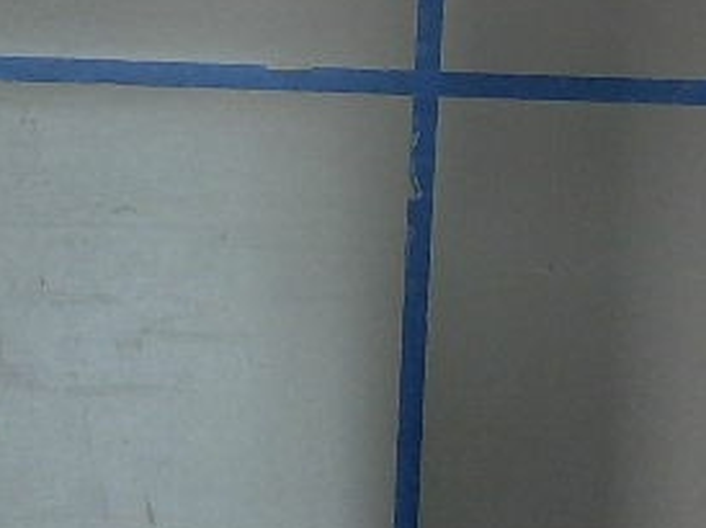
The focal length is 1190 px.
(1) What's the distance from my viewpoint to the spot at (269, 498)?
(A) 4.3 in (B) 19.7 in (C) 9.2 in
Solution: B
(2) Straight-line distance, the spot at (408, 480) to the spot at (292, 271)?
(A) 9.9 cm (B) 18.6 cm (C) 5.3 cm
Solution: A
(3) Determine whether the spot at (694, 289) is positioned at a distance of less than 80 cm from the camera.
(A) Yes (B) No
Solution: A
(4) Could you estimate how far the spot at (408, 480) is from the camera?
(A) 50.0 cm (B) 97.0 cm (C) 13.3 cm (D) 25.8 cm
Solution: A
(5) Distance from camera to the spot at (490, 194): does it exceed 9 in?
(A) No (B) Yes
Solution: B
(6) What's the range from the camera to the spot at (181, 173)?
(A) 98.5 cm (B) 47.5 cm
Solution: B
